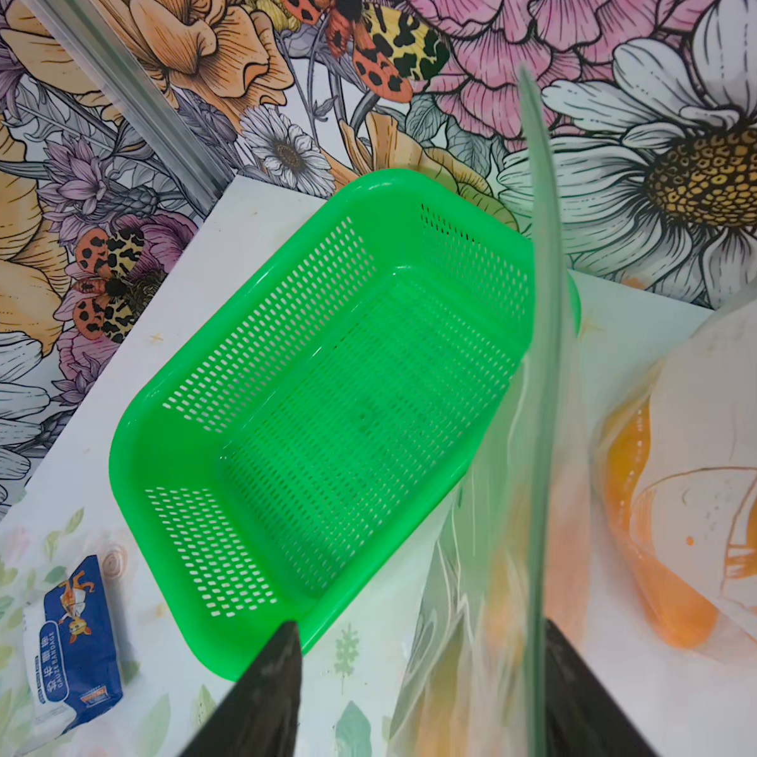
Getting the bright green perforated plastic basket located at (306,427) to the blue packet means moving it which way on screen, right or left?
[a] left [b] right
a
To get the bright green perforated plastic basket located at (306,427) to the blue packet, which way does it have to go in the frame: down or up?
[a] up [b] down
b
